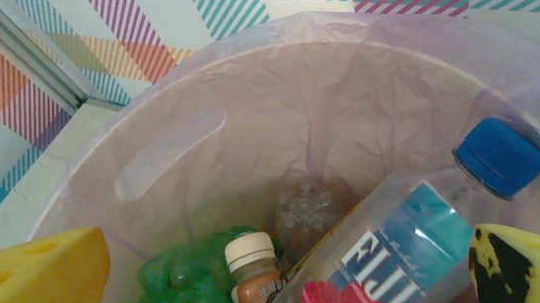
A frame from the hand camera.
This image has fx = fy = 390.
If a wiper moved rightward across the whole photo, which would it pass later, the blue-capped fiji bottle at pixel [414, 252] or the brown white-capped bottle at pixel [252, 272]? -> the blue-capped fiji bottle
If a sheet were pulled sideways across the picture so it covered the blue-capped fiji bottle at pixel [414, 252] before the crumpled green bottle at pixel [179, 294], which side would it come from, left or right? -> right
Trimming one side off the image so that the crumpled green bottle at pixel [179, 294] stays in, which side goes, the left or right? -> right
